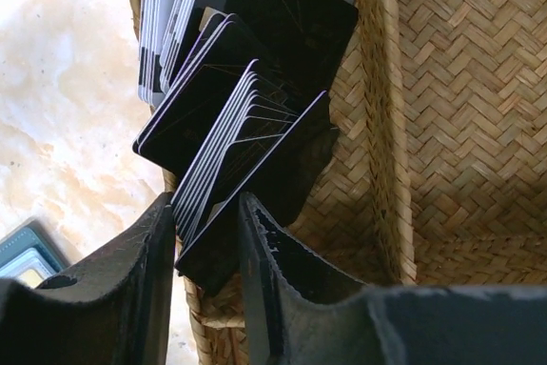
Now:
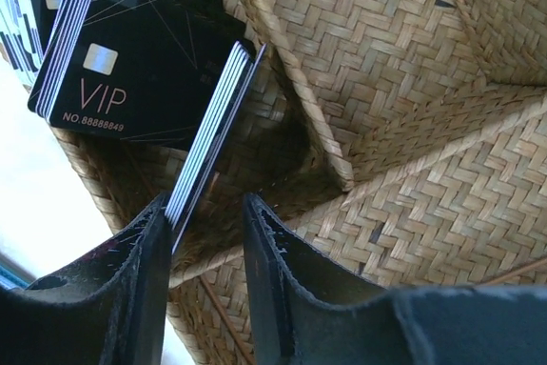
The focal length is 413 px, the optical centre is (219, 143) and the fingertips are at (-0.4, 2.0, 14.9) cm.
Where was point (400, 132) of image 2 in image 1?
[469, 259]
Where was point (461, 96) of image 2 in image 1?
[545, 248]
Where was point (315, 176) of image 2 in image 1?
[371, 266]
